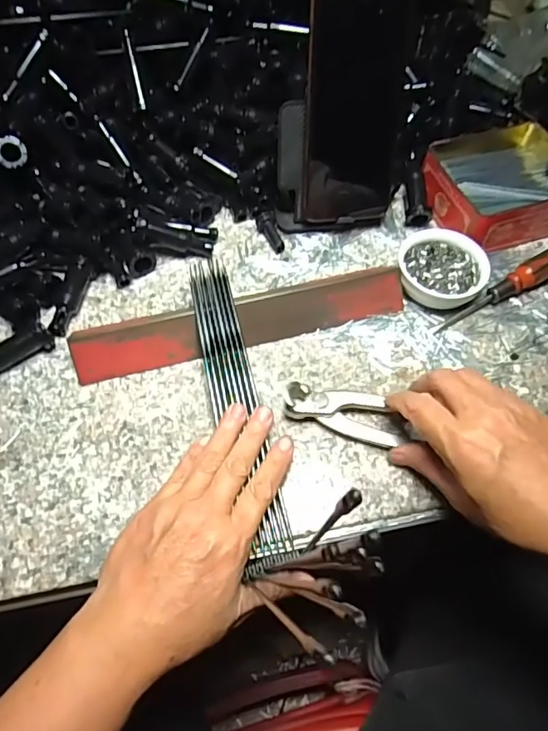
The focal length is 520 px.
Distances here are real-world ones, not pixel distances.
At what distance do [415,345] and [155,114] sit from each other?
307mm

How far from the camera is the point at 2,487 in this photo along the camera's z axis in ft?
1.13

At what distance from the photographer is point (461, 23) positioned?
0.58 metres

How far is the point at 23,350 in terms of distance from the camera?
1.272ft

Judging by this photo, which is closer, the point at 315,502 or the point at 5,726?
the point at 5,726

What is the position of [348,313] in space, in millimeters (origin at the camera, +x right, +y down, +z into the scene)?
(60, -42, 425)

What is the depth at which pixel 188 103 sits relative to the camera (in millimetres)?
480

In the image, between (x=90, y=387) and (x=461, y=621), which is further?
(x=461, y=621)

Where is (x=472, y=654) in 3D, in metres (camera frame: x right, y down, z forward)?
(0.169, 0.245, 0.437)

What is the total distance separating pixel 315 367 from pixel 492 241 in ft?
0.68

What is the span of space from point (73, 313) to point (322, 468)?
9.14 inches

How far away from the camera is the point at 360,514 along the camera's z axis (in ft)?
1.12

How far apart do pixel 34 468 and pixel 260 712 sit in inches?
32.58

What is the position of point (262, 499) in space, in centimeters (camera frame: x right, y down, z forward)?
(-0.7, 8.3, 32.2)

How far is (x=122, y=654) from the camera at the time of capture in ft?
0.86

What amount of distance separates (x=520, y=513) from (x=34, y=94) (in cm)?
49.2

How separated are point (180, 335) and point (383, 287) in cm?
16.8

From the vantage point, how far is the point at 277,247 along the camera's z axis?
0.46 m

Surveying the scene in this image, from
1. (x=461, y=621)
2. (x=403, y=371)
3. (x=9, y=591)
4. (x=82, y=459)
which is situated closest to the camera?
(x=9, y=591)

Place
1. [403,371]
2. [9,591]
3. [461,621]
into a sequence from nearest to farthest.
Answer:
1. [9,591]
2. [403,371]
3. [461,621]

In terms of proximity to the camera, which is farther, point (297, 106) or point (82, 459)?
point (297, 106)

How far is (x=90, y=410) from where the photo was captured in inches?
14.81

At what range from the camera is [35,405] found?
14.84 inches
